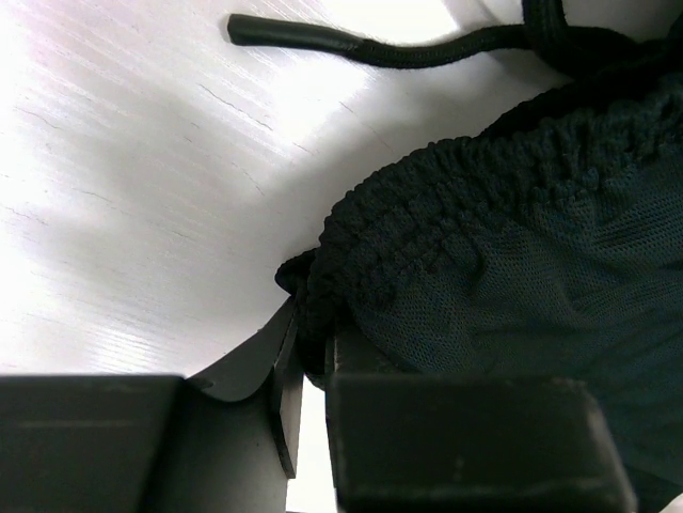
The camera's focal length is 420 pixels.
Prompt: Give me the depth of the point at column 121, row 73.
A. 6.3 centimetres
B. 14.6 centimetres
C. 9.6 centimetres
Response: C

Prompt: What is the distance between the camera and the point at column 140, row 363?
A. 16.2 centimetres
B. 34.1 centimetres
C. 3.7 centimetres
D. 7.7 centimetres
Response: A

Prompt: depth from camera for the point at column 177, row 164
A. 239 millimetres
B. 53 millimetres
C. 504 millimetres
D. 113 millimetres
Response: D

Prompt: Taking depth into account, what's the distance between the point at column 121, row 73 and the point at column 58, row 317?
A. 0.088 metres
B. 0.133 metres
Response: A

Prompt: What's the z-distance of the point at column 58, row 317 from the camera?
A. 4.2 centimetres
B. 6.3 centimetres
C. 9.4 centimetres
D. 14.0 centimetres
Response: D

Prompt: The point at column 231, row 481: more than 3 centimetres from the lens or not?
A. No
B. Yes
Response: B

